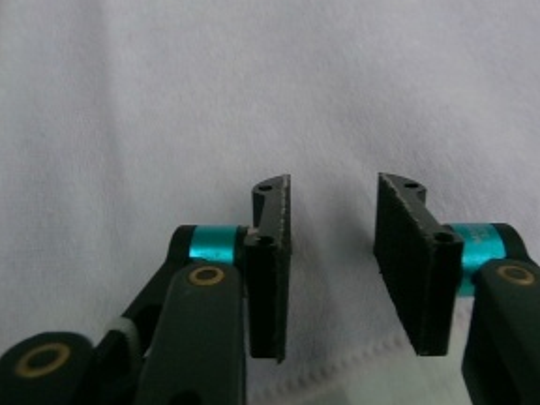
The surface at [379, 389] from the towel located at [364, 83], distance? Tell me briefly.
I'd say 0.123 meters.

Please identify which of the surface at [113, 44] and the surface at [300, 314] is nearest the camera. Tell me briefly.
The surface at [300, 314] is nearer.

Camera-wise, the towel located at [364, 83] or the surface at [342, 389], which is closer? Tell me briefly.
The surface at [342, 389], I think.

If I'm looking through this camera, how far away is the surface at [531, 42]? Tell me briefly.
0.189 meters, roughly.

